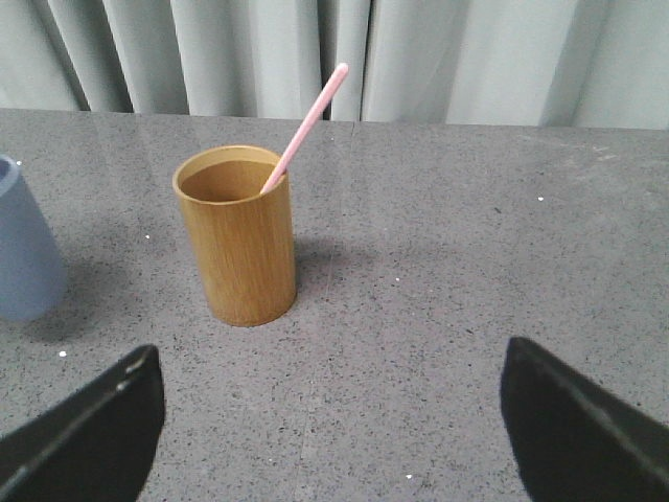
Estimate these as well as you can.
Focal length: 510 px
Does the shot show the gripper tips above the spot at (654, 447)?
Yes.
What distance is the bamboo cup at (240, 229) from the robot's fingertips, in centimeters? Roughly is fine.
25
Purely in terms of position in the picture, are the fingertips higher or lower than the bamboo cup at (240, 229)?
Lower.
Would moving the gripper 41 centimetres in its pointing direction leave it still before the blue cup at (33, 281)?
No.
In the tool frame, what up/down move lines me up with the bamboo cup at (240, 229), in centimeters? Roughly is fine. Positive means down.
5
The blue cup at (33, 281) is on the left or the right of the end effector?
left
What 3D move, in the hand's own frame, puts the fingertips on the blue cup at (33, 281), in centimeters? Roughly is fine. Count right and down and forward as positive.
[-21, 8, 23]
